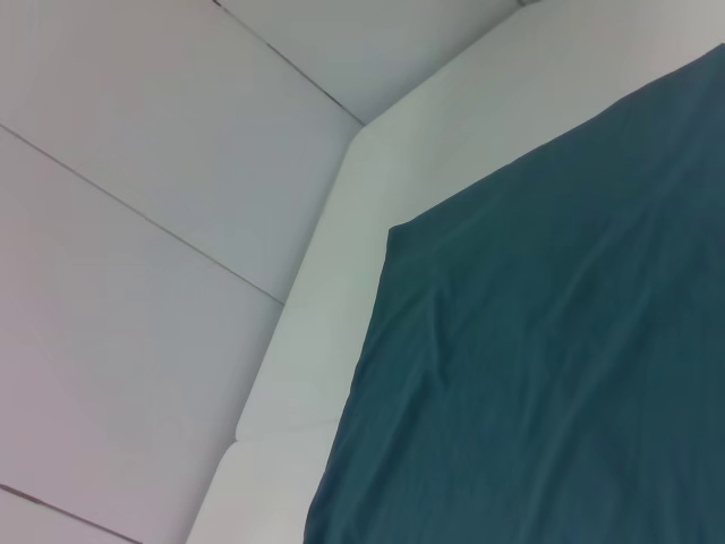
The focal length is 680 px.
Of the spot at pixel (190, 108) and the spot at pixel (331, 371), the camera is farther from the spot at pixel (190, 108).
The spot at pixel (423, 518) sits 54.0 centimeters from the camera.
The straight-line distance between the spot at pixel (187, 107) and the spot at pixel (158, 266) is 26.0 centimeters.
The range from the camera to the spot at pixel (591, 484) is 43.4 centimeters.
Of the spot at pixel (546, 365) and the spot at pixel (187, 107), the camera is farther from the spot at pixel (187, 107).
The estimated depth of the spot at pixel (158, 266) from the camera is 96.8 centimeters.
